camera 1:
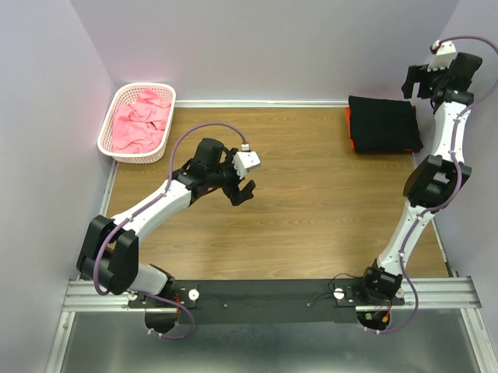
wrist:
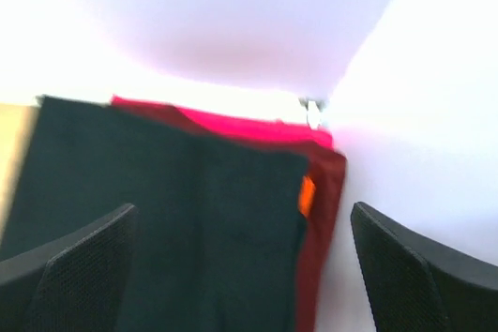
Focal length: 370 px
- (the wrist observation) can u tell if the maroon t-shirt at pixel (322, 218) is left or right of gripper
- Right
